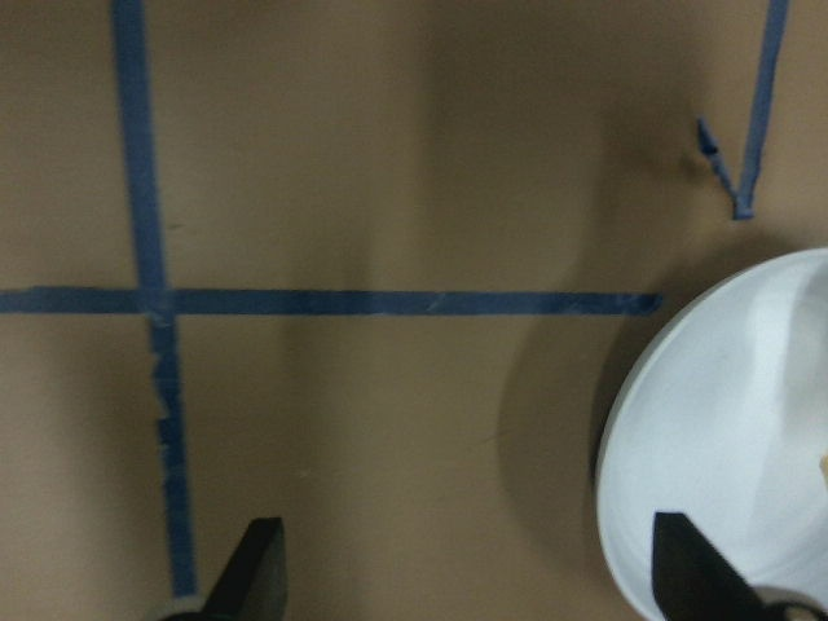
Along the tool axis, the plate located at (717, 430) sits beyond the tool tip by 12.7 centimeters.
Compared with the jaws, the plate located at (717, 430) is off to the right.
